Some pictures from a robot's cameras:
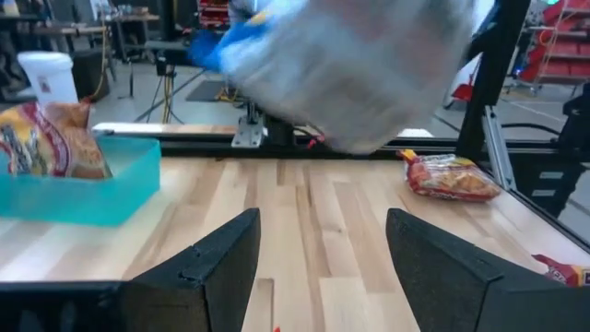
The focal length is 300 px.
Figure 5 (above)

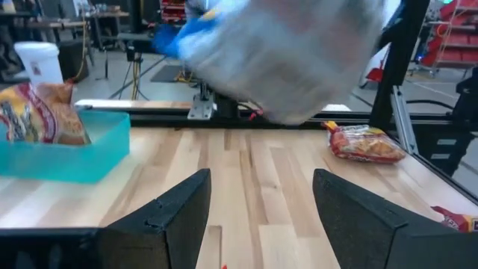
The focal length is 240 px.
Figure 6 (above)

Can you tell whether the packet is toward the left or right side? right
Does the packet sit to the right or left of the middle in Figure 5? right
